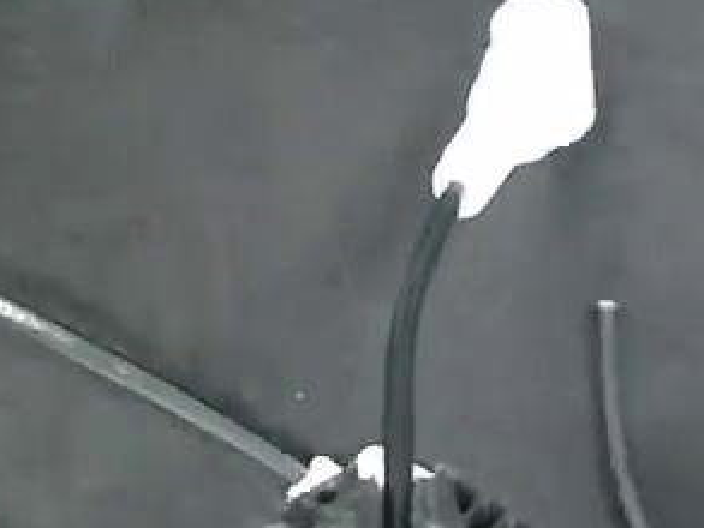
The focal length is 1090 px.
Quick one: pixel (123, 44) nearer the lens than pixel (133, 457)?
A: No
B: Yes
B: Yes
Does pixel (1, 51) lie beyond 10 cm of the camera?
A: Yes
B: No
A: Yes
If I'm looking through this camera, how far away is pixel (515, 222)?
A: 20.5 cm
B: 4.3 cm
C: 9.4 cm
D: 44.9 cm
A: 20.5 cm
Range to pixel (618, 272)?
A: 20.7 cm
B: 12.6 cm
A: 20.7 cm
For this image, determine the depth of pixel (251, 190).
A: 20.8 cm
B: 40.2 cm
A: 20.8 cm
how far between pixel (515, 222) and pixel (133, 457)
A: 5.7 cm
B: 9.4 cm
B: 9.4 cm
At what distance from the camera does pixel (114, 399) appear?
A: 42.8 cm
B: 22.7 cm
B: 22.7 cm
